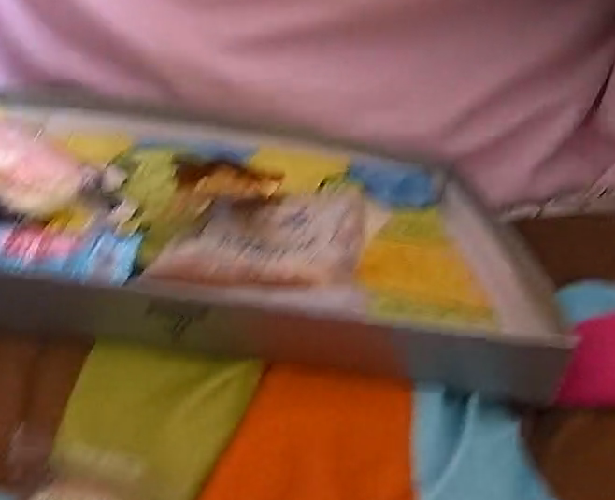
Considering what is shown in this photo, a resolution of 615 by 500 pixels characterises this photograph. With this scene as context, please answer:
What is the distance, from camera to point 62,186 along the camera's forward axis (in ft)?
1.12

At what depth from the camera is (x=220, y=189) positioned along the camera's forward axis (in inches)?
13.98

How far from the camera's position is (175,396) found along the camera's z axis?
0.27 metres

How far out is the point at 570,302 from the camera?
0.35 m

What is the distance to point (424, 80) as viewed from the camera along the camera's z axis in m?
0.53

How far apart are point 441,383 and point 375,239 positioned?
0.478 ft

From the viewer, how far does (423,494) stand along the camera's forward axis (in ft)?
0.81

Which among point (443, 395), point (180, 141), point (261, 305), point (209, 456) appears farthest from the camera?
point (180, 141)

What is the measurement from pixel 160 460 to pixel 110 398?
3.4cm

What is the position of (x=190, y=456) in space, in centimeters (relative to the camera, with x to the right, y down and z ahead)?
(-4.3, 7.7, 24.6)

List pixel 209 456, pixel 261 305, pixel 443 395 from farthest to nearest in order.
pixel 443 395
pixel 261 305
pixel 209 456

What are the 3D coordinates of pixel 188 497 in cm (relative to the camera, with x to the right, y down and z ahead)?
(-4.2, 8.9, 23.4)

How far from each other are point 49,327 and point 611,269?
305mm

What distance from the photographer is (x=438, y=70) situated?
530 mm

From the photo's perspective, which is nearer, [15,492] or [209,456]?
[15,492]

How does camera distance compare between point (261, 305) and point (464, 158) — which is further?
point (464, 158)

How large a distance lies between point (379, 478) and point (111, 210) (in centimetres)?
22.8

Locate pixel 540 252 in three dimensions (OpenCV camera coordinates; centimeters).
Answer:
(14.6, -0.3, 41.8)

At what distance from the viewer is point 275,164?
1.618 feet

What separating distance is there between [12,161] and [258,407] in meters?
0.18

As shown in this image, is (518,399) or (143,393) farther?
(518,399)

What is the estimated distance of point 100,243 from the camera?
0.972ft

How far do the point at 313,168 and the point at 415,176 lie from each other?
0.08m
